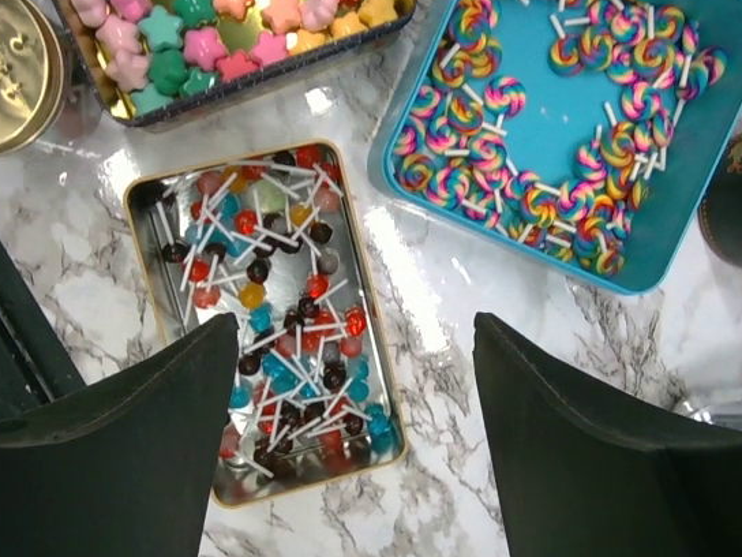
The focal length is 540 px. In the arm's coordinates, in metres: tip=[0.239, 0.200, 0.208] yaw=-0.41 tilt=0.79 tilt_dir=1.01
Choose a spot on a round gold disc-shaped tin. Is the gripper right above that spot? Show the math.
Round gold disc-shaped tin: at (0, 71)
Where the gripper would land: (320, 260)
Gap right in the image ~ -0.144 m
Gap up in the image ~ 0.096 m
Image right, in the arm's axes = (cos(yaw), sin(yaw)) = (cos(-0.41), sin(-0.41)) = (0.917, -0.399)
Image up, in the arm's axes = (-sin(yaw), cos(yaw)) = (0.399, 0.917)
Move = gap right * image right + gap up * image up = -0.144 * (0.917, -0.399) + 0.096 * (0.399, 0.917) = (-0.094, 0.145) m
Target = tip + move = (0.239, 0.200) + (-0.094, 0.145) = (0.145, 0.345) m
Distance to move = sqrt((-0.094)**2 + 0.145**2) = 0.173 m
Lined up (within 0.02 m)? 0.173 >= 0.02, so no
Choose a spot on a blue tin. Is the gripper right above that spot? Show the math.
Blue tin: at (561, 115)
Where the gripper would land: (320, 260)
Gap right in the image ~ 0.159 m
Gap up in the image ~ 0.091 m
Image right, in the arm's axes = (cos(yaw), sin(yaw)) = (cos(-0.41), sin(-0.41)) = (0.917, -0.399)
Image up, in the arm's axes = (-sin(yaw), cos(yaw)) = (0.399, 0.917)
Move = gap right * image right + gap up * image up = 0.159 * (0.917, -0.399) + 0.091 * (0.399, 0.917) = (0.182, 0.020) m
Target = tip + move = (0.239, 0.200) + (0.182, 0.020) = (0.421, 0.220) m
Distance to move = sqrt(0.182**2 + 0.020**2) = 0.183 m
Lined up (within 0.02 m)? 0.183 >= 0.02, so no
